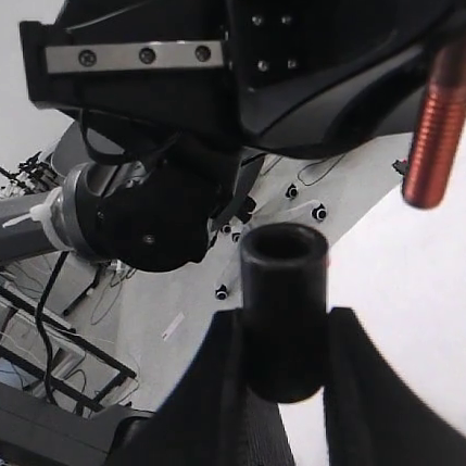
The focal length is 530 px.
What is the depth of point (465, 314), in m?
0.48
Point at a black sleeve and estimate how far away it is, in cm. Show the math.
Location: (284, 304)
Edges: (284, 223), (284, 403)
Size in pixels = 403 - 223 = 180 px
True size ≈ 3.5 cm
Distance = focal length * true size / size in pixels = 530 * 3.5 / 180 = 10.3 cm
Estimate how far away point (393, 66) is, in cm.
10.4
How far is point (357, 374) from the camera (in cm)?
8.7
